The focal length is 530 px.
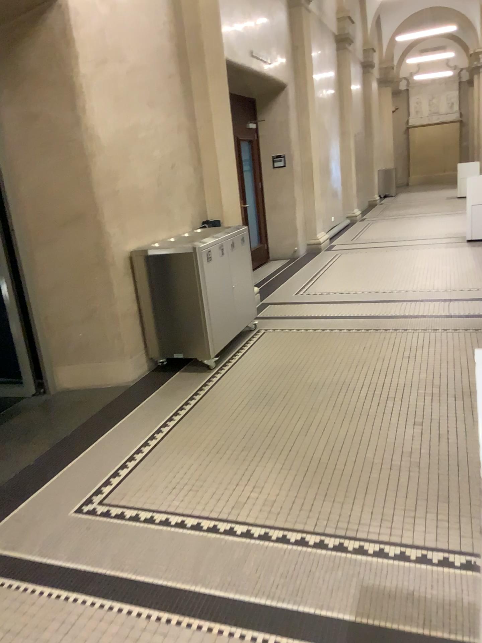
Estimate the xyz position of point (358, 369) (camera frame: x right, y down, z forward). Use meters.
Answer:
(0.87, 0.40, 3.91)

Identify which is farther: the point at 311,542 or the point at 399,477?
the point at 399,477

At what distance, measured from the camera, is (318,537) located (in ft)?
7.24

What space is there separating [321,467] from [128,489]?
99 centimetres

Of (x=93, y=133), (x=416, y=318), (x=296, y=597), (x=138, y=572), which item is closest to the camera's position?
(x=296, y=597)

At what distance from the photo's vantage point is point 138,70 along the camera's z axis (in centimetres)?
429

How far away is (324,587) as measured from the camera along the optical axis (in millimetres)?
1954

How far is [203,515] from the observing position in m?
2.44

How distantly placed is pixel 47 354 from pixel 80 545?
2102mm

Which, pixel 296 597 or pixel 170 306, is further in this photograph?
pixel 170 306

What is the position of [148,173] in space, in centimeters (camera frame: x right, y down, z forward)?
(-77, -118, 446)

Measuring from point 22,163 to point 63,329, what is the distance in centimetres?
123

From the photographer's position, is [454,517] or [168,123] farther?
[168,123]

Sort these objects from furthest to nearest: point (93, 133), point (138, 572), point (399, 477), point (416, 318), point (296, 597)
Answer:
point (416, 318) > point (93, 133) > point (399, 477) > point (138, 572) > point (296, 597)

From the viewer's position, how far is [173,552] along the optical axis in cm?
221

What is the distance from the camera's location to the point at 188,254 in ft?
13.1

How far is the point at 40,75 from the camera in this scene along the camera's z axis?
359 cm

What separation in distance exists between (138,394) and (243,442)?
1156 millimetres

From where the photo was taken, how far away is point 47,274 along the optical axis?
396 cm

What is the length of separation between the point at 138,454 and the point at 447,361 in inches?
89.7

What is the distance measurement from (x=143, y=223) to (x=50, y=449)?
1.99m

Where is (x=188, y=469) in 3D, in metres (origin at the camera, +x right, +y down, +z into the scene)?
(-0.27, 0.83, 2.84)

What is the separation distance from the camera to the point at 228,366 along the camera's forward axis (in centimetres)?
426
